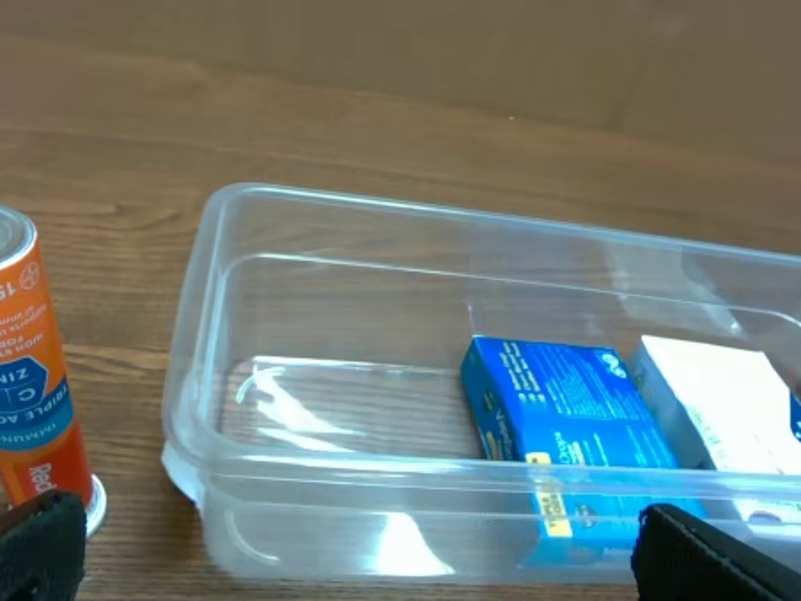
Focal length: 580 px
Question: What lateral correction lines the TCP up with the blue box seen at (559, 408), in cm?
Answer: right by 9.2

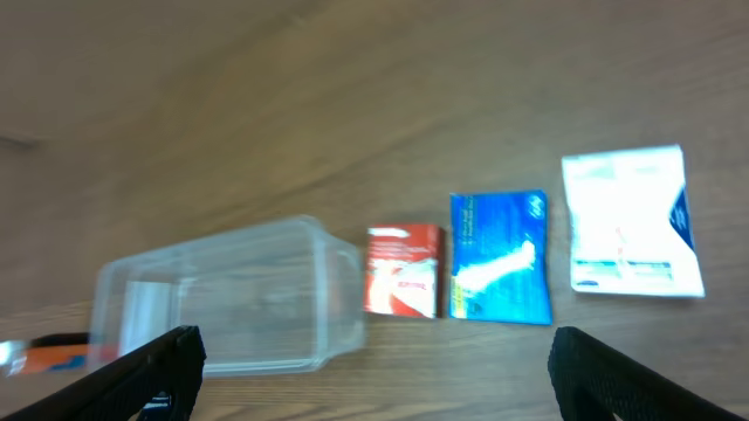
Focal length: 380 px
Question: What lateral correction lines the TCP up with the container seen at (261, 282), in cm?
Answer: left by 13.9

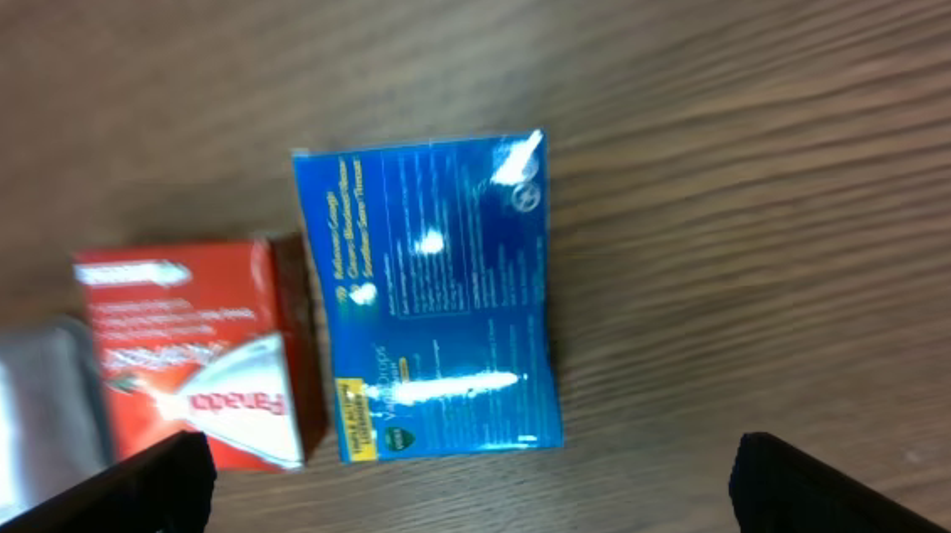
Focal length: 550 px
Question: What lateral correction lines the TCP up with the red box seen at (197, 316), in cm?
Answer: left by 9.4

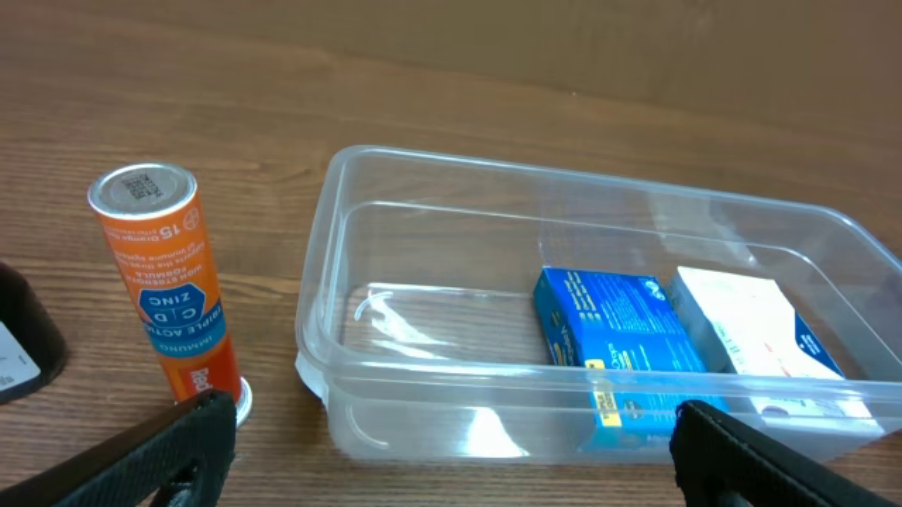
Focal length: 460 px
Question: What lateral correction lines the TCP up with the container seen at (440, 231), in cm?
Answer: left by 0.8

